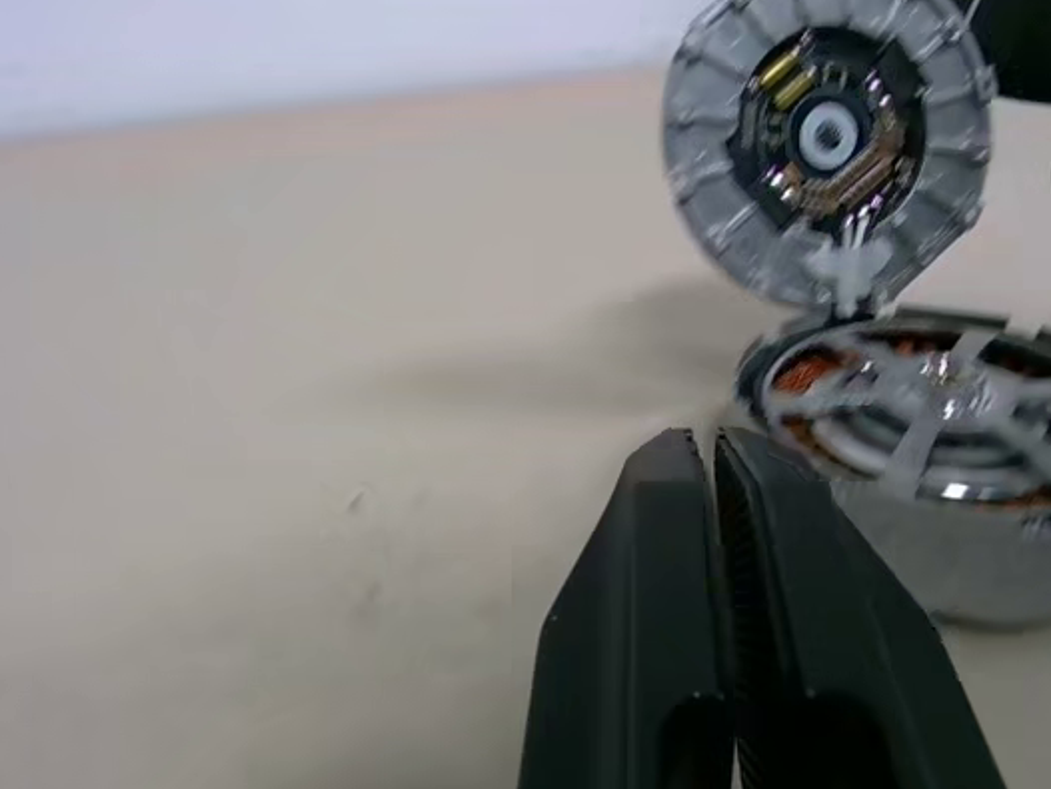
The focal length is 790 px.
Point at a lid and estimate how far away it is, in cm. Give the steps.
Position in the image: (832, 84)
Endpoints: (697, 241), (961, 15)
Span in the image = √((961 − 697)² + (241 − 15)²) = 348 px
Real span ≈ 9.5 cm
Depth = focal length × real span / span in the image = 790 × 9.5 / 348 = 21.6 cm
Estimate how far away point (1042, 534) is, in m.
0.14
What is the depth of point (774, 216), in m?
0.20
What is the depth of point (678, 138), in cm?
19.7
